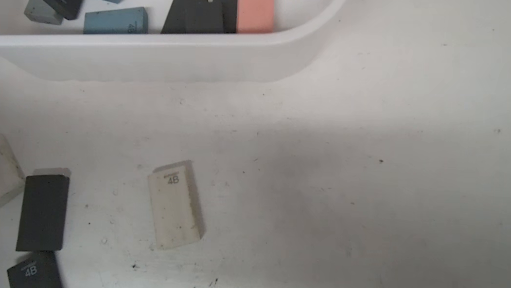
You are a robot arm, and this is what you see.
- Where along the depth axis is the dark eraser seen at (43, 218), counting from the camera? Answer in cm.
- Approximately 20.6 cm.
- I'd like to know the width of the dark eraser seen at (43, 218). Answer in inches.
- Approximately 1.1 in.
